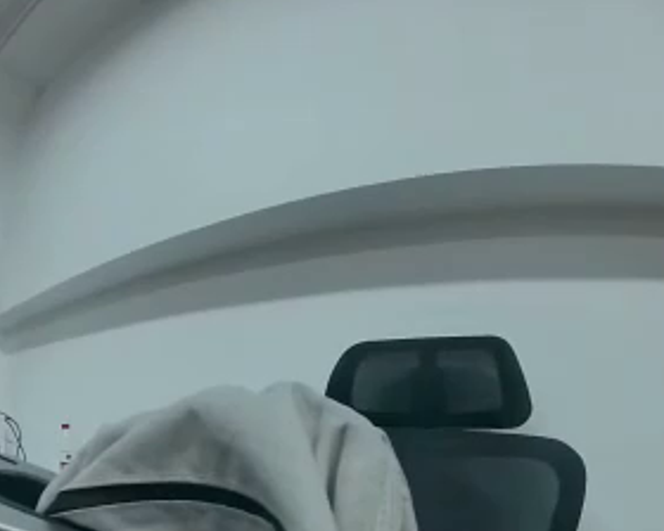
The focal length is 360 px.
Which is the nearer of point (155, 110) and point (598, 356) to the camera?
point (598, 356)

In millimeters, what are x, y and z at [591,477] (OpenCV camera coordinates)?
(449, 326, 443)

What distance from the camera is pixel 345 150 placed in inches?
28.86

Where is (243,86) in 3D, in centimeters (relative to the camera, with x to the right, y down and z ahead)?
(-22.6, -47.0, 95.4)

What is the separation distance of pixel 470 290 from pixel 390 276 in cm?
17.0

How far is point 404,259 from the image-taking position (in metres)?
0.77

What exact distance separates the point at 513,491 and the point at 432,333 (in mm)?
334

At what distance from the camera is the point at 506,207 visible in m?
0.70

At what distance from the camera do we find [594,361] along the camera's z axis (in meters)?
0.53

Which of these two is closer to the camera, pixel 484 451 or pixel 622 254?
pixel 484 451

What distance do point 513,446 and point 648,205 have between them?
54.5 cm

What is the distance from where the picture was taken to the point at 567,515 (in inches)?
14.24

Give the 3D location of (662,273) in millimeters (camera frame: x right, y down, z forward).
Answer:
(614, -36, 544)

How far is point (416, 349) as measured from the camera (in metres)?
0.62

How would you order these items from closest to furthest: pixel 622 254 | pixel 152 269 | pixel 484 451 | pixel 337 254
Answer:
1. pixel 484 451
2. pixel 622 254
3. pixel 337 254
4. pixel 152 269

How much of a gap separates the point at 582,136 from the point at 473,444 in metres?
0.56

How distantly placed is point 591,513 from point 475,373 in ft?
1.08

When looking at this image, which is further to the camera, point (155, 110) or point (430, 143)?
point (155, 110)

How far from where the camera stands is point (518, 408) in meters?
0.47

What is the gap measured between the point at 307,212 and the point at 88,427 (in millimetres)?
1000

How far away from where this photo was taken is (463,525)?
0.43m

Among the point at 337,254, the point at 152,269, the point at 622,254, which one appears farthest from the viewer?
the point at 152,269

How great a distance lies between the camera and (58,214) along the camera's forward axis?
122.7 centimetres
